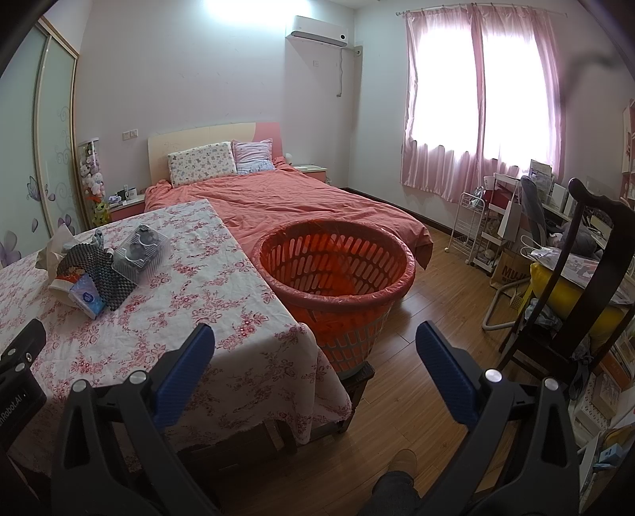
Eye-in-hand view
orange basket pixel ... [337, 270]
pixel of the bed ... [298, 199]
